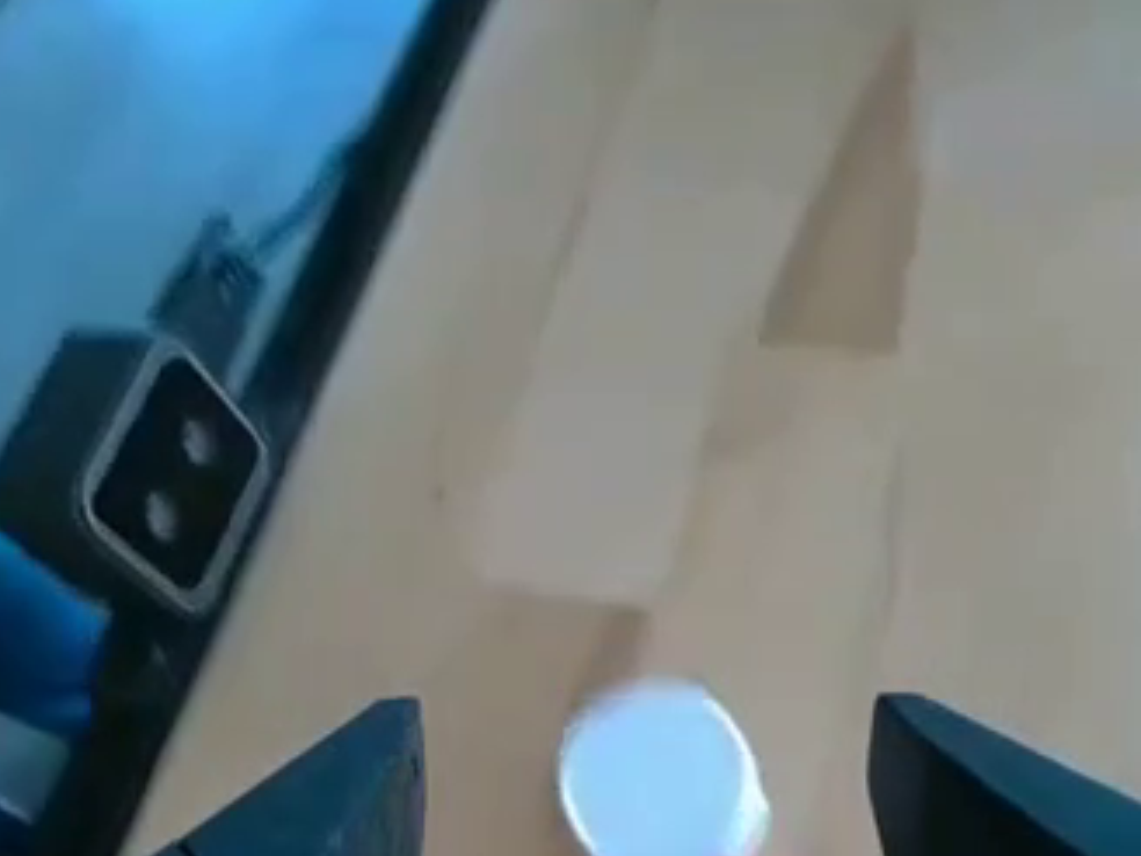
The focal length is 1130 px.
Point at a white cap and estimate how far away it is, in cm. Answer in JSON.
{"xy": [659, 777], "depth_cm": 15.2}
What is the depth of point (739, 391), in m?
0.254
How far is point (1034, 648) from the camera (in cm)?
21.3
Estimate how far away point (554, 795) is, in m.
0.217
